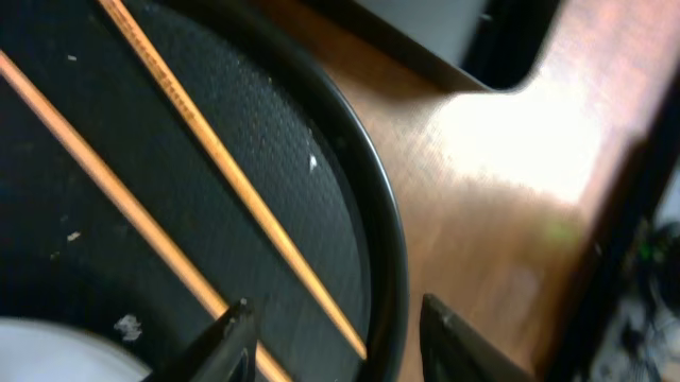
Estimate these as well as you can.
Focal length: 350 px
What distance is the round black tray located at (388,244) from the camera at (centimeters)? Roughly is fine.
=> 20 centimeters from the camera.
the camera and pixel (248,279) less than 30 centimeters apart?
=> yes
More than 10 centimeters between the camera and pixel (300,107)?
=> yes
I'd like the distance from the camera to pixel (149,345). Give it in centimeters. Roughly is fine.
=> Estimated at 18 centimeters.
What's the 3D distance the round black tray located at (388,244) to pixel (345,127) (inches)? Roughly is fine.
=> Best guess: 3 inches.
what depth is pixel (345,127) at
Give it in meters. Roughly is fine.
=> Roughly 0.19 meters.
